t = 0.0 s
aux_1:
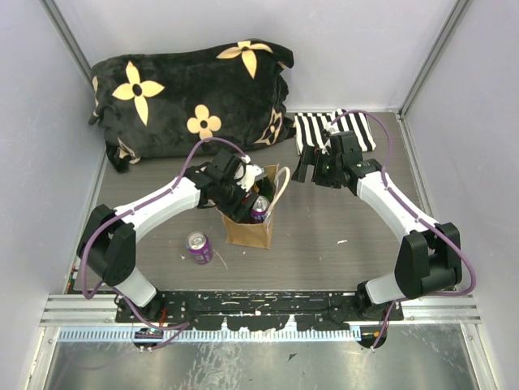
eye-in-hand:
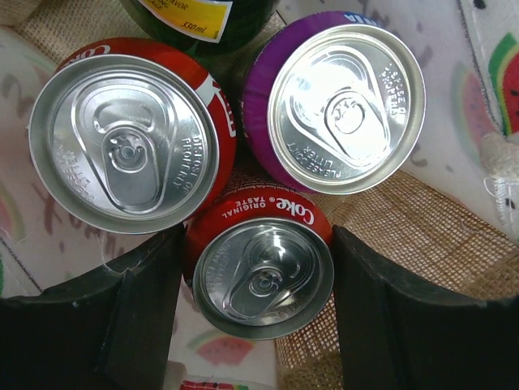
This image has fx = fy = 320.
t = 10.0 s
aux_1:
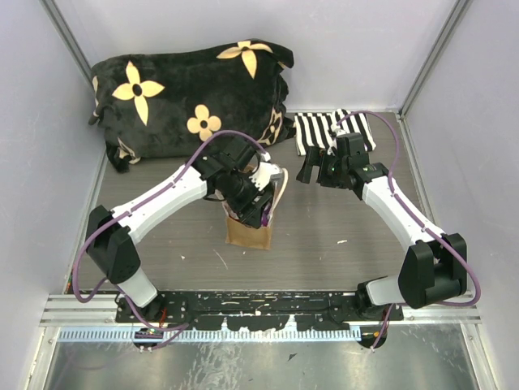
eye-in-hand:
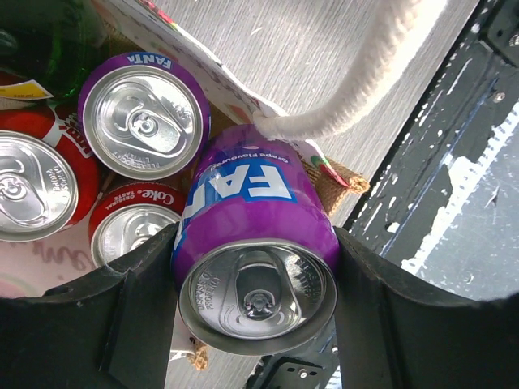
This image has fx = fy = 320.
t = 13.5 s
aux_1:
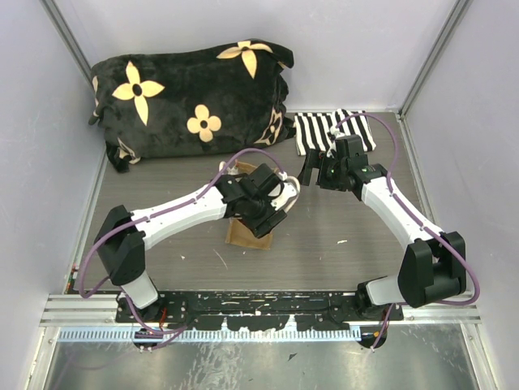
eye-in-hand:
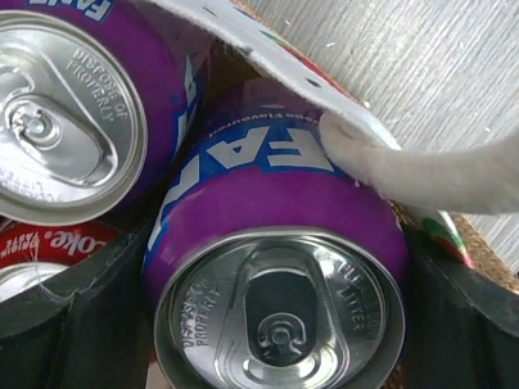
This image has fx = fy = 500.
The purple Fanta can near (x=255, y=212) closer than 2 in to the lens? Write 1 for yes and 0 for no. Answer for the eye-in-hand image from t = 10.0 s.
0
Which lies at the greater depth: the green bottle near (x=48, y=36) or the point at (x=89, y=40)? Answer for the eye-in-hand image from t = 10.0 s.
Between the green bottle near (x=48, y=36) and the point at (x=89, y=40), the one lying at greater depth is the point at (x=89, y=40).
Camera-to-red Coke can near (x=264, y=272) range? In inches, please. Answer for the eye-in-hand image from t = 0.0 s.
Along the camera's viewing axis, the red Coke can near (x=264, y=272) is 4.5 in out.
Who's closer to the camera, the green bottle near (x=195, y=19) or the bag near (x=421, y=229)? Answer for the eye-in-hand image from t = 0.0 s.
Comparing how far the green bottle near (x=195, y=19) and the bag near (x=421, y=229) are from the camera, the nearer is the green bottle.
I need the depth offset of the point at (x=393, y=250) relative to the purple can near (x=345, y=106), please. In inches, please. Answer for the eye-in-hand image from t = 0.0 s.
Relative to the purple can near (x=345, y=106), the point at (x=393, y=250) is further back by 1.8 in.
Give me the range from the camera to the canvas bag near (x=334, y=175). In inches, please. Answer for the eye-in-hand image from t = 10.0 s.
Along the camera's viewing axis, the canvas bag near (x=334, y=175) is 5.8 in out.
